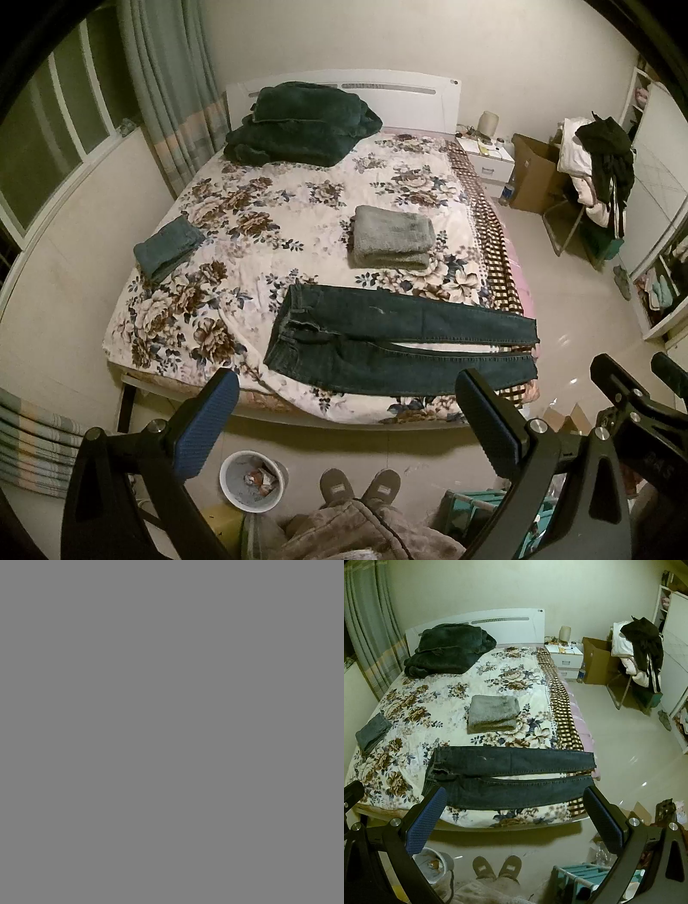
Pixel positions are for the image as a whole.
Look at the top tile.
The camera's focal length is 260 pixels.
Along the camera's viewing axis, the folded grey towel seen at (394, 237) is 92.8 centimetres out.
The folded grey towel seen at (394, 237) is roughly 30.9 centimetres across.
distance from the bed seen at (181, 327) to the folded grey towel seen at (394, 237) is roughly 86.2 centimetres
